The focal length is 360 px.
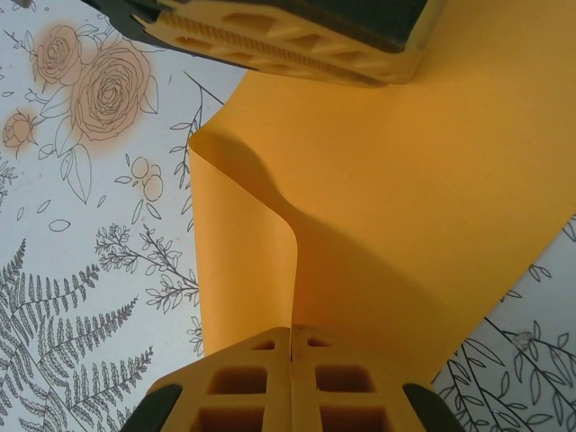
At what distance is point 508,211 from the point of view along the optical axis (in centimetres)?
8.3

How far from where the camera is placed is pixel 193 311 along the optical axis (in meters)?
0.115

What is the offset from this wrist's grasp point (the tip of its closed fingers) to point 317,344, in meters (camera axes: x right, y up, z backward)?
(0.006, 0.004, 0.011)

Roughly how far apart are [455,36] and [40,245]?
16.8 centimetres

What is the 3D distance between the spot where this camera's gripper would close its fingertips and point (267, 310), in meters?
0.012

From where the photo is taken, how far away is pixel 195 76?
0.413ft

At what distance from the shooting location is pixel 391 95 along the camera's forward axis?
9.5 centimetres

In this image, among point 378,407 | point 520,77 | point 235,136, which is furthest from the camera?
point 235,136

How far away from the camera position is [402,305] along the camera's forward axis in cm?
8.9

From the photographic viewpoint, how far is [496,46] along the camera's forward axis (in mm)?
87

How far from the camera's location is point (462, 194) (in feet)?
0.284

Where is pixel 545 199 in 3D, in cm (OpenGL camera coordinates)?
(5.9, 0.4, -8.1)

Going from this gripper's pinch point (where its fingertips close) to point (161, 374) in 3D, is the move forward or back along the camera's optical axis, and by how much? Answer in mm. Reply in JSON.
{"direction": "forward", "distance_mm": 24}

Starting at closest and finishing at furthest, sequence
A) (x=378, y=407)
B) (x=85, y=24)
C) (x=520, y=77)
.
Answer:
(x=378, y=407) → (x=520, y=77) → (x=85, y=24)

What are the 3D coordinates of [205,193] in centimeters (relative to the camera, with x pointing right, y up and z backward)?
(-2.6, 0.7, -11.0)

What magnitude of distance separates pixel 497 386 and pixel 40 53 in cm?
21.4

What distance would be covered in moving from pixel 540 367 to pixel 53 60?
8.19 inches

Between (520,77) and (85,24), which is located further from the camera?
(85,24)

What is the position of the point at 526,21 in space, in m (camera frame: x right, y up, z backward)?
(0.058, 0.047, -0.086)

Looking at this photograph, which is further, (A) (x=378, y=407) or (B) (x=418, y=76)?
(B) (x=418, y=76)

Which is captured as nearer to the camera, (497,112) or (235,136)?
(497,112)

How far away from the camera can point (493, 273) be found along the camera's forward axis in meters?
0.083

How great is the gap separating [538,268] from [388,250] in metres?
0.034

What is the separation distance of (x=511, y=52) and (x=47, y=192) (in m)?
0.172

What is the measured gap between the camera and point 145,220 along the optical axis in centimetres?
12.7

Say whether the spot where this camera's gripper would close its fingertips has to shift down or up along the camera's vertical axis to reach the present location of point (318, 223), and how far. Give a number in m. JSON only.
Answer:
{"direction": "up", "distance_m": 0.032}

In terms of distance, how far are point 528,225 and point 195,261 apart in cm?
9.4
